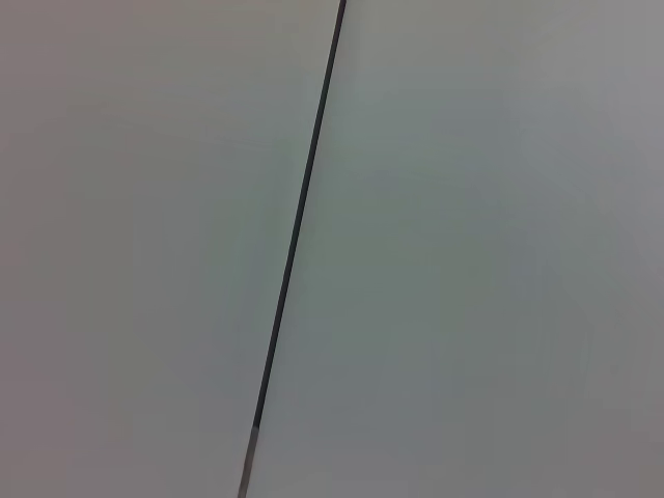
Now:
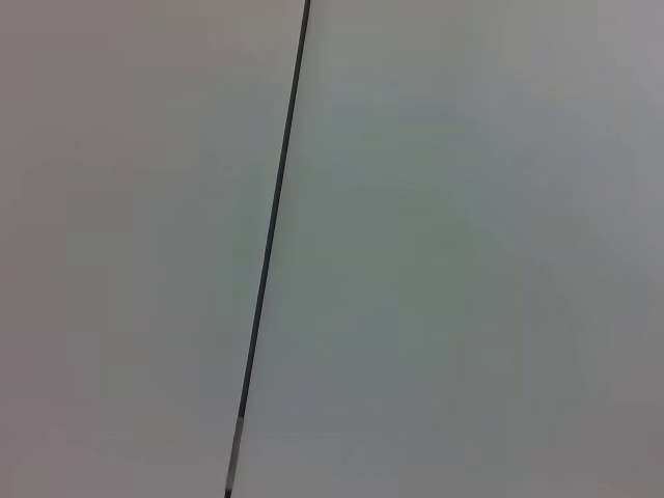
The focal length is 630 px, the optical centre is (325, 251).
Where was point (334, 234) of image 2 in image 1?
[362, 237]
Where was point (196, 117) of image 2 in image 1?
[223, 108]
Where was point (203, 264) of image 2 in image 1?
[223, 261]
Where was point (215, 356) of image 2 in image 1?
[231, 360]
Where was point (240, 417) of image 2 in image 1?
[255, 427]
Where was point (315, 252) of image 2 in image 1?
[342, 255]
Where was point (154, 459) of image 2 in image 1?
[162, 466]
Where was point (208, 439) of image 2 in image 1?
[220, 448]
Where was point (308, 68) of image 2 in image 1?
[342, 63]
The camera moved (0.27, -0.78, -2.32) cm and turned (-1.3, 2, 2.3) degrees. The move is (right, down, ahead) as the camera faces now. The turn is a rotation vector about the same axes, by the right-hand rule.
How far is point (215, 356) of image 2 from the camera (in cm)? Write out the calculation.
In image 1: (231, 360)
Lens distortion: small
Without the rotation = (231, 360) rotated by (1.3, -2, -2.3) degrees = (213, 350)
Shift in y = 350 - 356 = -6 px, too small to triangulate
Depth ≈ 40.5 cm
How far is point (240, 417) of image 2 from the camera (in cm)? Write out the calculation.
In image 1: (255, 427)
Lens distortion: small
Without the rotation = (255, 427) rotated by (1.3, -2, -2.3) degrees = (240, 416)
Shift in y = 416 - 417 = -1 px, too small to triangulate
Depth ≈ 40.7 cm
